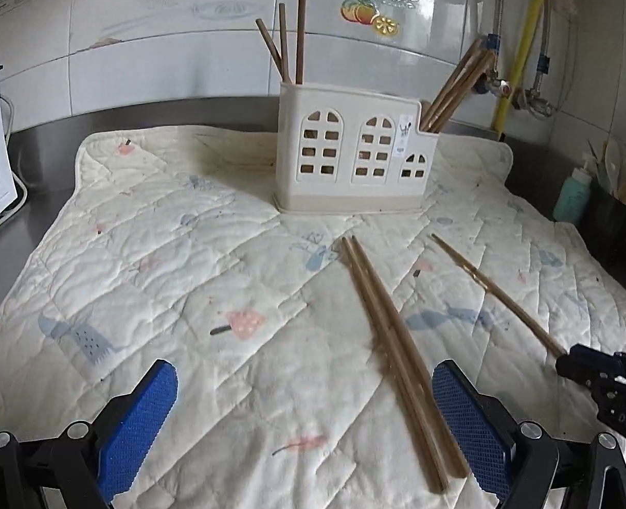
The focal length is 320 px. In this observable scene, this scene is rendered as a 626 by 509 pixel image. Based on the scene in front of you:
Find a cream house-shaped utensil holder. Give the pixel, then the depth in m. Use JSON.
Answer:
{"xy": [353, 156], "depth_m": 0.334}

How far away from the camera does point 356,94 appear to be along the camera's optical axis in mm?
293

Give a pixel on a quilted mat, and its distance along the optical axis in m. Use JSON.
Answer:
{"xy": [197, 275], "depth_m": 0.248}

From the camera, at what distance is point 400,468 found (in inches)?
5.26

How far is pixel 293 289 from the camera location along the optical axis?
0.247 m

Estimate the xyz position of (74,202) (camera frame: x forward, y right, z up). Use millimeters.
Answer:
(349, -333, 79)

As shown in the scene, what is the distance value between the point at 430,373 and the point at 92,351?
226 millimetres

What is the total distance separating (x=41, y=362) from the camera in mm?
147

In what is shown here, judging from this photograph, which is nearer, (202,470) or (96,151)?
(202,470)

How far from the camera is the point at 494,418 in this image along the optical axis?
68 millimetres

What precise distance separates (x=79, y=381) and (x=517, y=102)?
2.600 feet

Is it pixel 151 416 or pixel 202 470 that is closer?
pixel 151 416

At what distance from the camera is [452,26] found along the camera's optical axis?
1.372ft

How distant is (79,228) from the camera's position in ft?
0.962

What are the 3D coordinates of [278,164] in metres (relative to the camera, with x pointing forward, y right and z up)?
(0.356, -0.040, 0.104)

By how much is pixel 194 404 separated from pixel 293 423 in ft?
0.185

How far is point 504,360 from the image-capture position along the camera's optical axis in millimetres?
201

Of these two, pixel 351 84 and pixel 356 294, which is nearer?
pixel 356 294

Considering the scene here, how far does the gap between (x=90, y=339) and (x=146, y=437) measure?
0.144 meters
